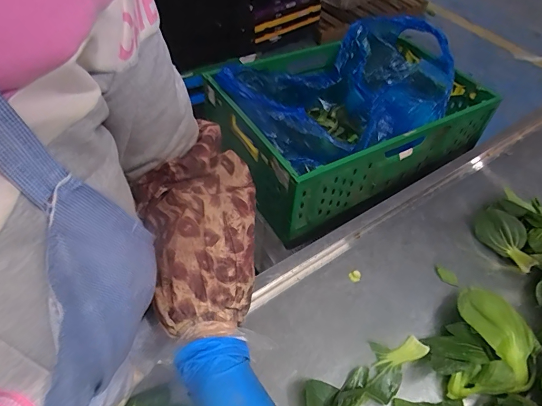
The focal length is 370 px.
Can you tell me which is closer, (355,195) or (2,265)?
(2,265)

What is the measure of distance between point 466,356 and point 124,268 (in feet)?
1.201

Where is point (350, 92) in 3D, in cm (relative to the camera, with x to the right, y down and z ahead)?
(21.3, -29.6, 97.6)

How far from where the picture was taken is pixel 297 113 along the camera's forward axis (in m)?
0.716

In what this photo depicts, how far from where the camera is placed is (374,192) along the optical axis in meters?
0.820

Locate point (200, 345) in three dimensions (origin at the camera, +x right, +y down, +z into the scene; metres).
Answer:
(-0.053, 0.107, 0.278)

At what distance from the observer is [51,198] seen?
178 millimetres

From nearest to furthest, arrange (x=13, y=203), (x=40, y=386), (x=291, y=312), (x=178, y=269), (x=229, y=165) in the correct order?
(x=13, y=203) → (x=40, y=386) → (x=178, y=269) → (x=229, y=165) → (x=291, y=312)

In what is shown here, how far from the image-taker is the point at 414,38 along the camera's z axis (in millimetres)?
909

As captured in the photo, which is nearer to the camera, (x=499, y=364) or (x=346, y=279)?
(x=499, y=364)

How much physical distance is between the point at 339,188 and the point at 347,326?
12.82 inches

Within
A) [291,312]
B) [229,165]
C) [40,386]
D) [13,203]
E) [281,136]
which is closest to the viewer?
[13,203]

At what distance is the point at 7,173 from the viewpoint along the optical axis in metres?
0.164

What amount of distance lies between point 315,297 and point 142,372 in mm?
217

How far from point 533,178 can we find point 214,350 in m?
0.657

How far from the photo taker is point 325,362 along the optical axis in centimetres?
41.9

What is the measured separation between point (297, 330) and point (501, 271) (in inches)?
12.74

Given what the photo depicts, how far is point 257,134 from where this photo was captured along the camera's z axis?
71.4 cm

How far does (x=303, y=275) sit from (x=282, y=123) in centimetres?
33.5

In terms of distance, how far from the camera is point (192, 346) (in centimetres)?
28.1

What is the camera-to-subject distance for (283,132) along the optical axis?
0.721 meters

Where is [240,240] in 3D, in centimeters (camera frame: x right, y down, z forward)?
(-2.6, 3.2, 32.0)

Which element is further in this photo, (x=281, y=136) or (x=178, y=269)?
(x=281, y=136)
